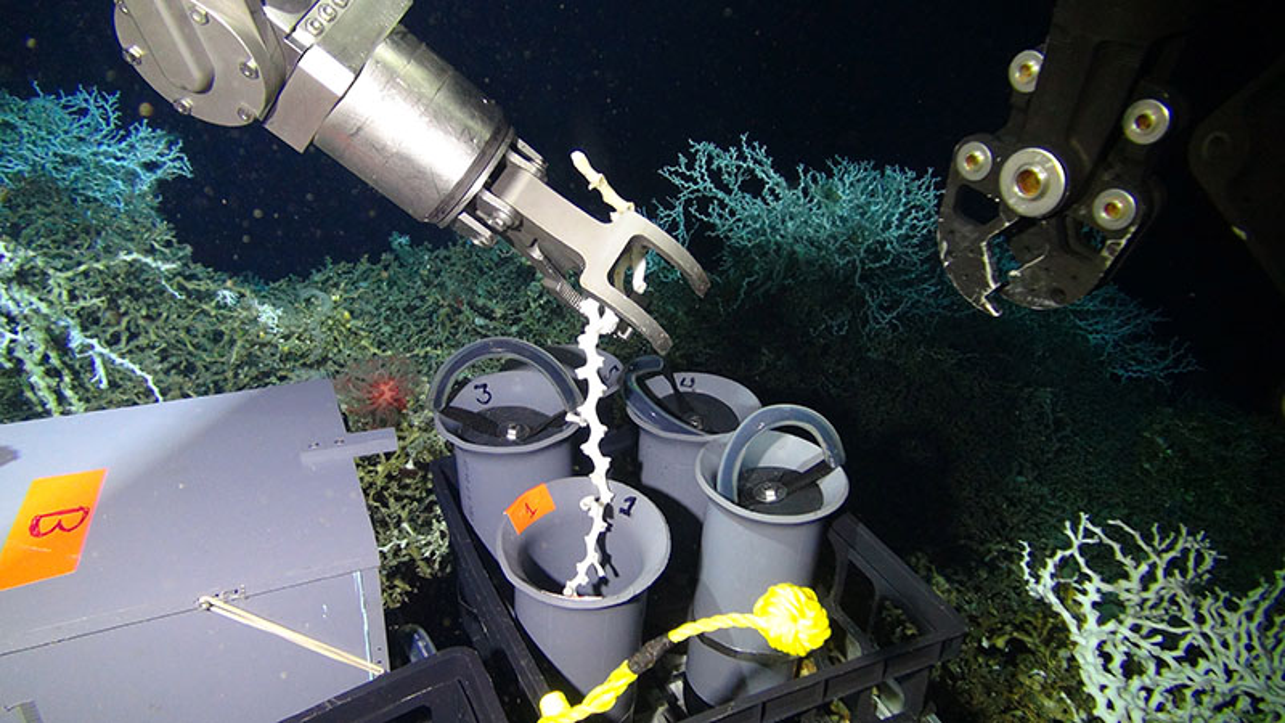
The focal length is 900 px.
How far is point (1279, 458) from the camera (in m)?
1.357
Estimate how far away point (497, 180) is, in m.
0.690
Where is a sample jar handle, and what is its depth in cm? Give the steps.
Location: (505, 352)
Edge pixels: (440, 367), (571, 376)
Apparent size = √((571 - 440)² + (376 - 367)²) = 131 px
Physical size ≈ 15.8 cm
Distance from the camera = focal length · physical size / apparent size = 900 · 15.8 / 131 = 108.5 cm
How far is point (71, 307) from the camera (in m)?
1.338
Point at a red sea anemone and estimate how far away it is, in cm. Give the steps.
Location: (376, 389)
Edge pixels: (339, 402), (418, 375)
Apparent size = √((418 - 339)² + (402 - 375)²) = 83 px
Physical size ≈ 13.0 cm
Distance from the camera = focal length · physical size / apparent size = 900 · 13.0 / 83 = 141.0 cm
